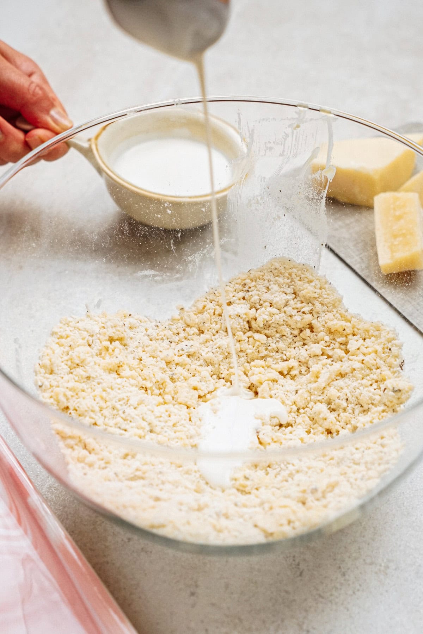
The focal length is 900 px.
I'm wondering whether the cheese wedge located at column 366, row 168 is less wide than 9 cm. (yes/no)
Yes.
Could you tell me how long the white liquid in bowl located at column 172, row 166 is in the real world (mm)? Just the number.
74
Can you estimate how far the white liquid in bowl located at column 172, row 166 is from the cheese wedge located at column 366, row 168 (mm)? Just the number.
121
